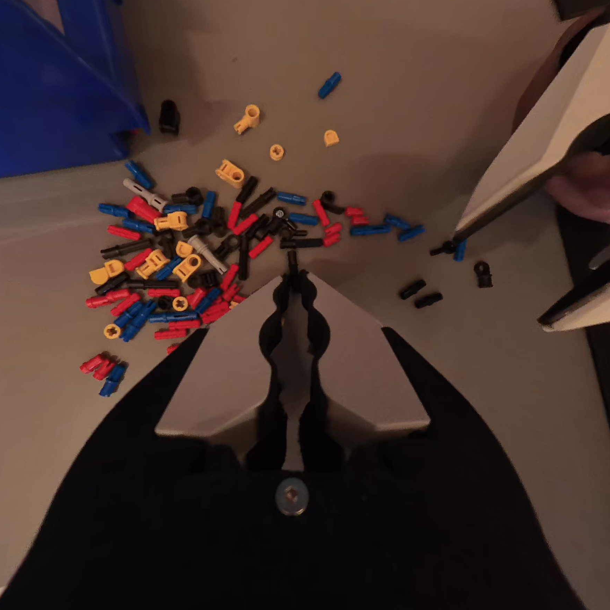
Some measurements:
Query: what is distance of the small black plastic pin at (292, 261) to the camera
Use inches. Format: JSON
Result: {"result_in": 6.0}
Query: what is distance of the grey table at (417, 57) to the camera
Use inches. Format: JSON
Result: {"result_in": 6.9}
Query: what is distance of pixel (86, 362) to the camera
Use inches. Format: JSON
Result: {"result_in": 5.5}
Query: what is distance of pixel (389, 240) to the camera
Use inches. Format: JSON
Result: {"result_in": 6.6}
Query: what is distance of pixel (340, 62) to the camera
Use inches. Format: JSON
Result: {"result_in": 6.6}
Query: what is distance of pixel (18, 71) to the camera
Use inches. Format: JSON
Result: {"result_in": 3.1}
